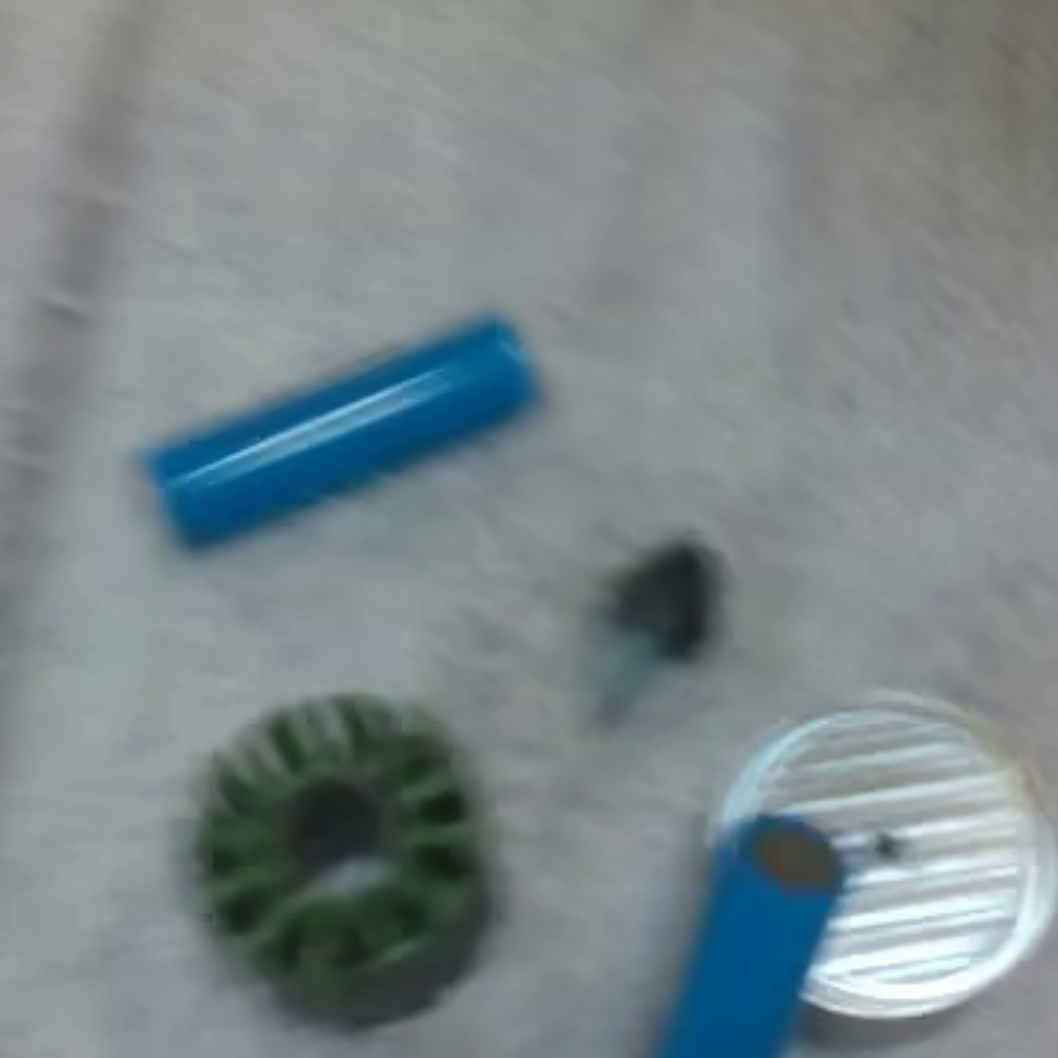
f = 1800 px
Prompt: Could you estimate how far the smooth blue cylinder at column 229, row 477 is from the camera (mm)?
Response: Approximately 293mm

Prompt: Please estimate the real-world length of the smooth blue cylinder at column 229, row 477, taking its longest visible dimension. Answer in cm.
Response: Approximately 6cm

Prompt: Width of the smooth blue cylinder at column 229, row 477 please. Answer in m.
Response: Approximately 0.02m

